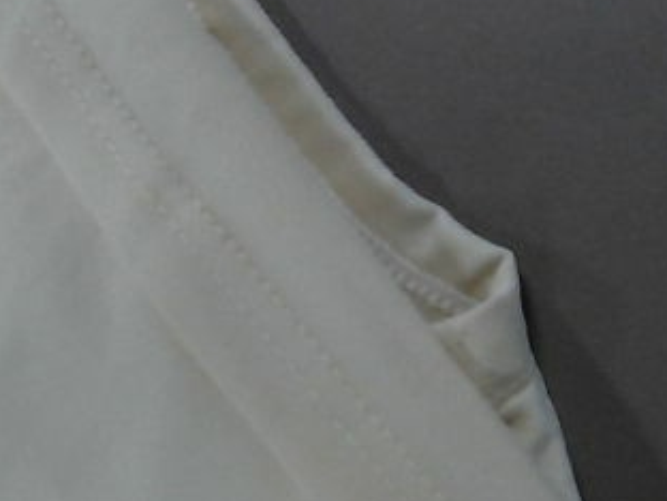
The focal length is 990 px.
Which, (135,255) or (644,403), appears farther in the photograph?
(135,255)

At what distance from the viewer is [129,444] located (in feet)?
0.674

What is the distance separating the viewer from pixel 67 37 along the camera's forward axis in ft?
0.659

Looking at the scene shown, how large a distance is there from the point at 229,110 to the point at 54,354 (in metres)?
0.064

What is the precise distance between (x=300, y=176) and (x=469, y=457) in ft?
0.195

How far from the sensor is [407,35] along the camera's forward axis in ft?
0.611

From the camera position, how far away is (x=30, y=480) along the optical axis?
0.213m

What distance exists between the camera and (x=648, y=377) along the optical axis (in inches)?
6.91

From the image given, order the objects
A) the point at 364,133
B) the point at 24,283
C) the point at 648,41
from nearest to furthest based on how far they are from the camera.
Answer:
the point at 648,41 → the point at 364,133 → the point at 24,283

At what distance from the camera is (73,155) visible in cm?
20.3

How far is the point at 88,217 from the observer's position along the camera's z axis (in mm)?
207

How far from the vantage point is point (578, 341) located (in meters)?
0.180

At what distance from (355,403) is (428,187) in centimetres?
4.2

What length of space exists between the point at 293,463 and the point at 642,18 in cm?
10.5

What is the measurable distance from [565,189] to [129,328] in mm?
91

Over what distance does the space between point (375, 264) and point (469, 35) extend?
0.046 metres

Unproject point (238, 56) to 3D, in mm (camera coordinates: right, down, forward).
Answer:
(-19, -39, 199)

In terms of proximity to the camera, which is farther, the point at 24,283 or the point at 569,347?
the point at 24,283

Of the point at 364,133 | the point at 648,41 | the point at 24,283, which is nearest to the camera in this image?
the point at 648,41

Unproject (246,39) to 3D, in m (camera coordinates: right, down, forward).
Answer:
(-0.017, -0.043, 0.198)

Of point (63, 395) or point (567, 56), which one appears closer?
point (567, 56)

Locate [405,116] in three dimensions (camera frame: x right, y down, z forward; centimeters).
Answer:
(1.4, -2.6, 18.8)

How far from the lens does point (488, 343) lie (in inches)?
7.05
